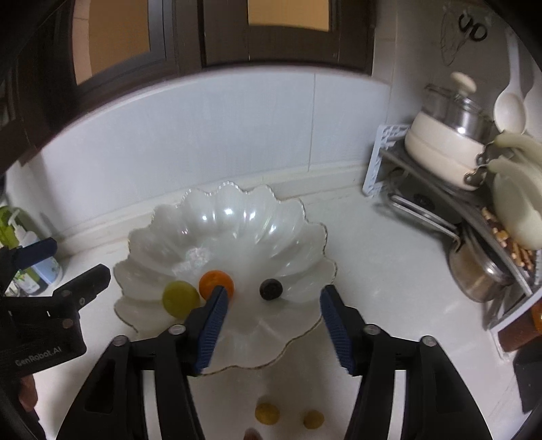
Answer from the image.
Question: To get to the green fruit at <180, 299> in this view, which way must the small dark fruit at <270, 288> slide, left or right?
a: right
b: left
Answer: b

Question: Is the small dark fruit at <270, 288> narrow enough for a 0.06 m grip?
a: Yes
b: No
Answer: a

